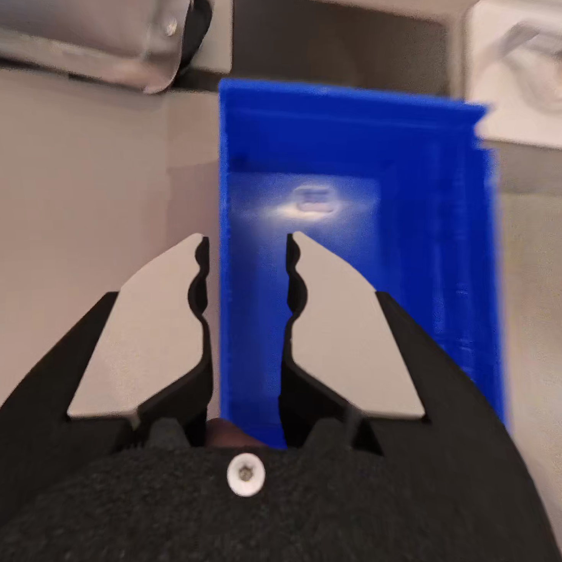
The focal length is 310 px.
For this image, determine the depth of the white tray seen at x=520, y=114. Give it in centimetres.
Roughly 38.3 centimetres.
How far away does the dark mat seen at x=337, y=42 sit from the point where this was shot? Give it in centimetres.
About 32.3 centimetres.
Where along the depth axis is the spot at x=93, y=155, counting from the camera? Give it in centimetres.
Maybe 26.0 centimetres.
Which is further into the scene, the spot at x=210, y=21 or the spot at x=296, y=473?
It's the spot at x=210, y=21.
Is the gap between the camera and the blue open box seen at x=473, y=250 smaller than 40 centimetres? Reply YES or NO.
YES
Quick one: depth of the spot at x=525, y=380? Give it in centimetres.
It's 39.3 centimetres away.
